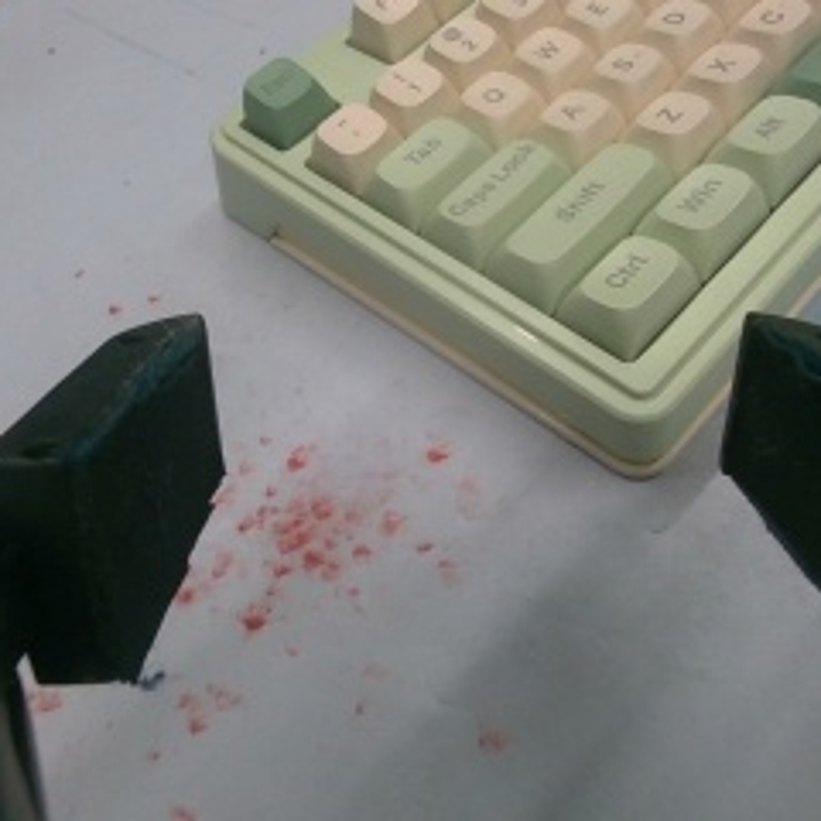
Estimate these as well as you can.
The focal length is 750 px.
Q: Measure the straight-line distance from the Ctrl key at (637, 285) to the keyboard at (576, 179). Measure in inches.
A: 1.2 inches.
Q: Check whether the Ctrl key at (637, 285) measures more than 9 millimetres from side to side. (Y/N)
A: Y.
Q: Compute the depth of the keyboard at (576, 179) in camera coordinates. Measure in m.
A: 0.153 metres.
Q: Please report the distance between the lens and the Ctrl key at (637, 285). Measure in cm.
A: 13.6 centimetres.
